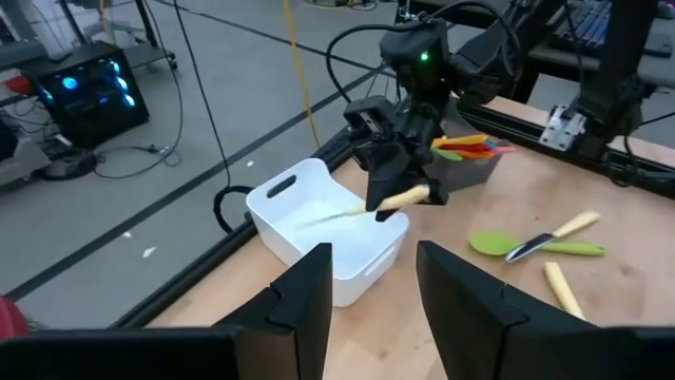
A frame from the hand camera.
Is the cream-handled knife located at (392, 198) less than 0.4 meters from the gripper's fingertips? (yes/no)
yes

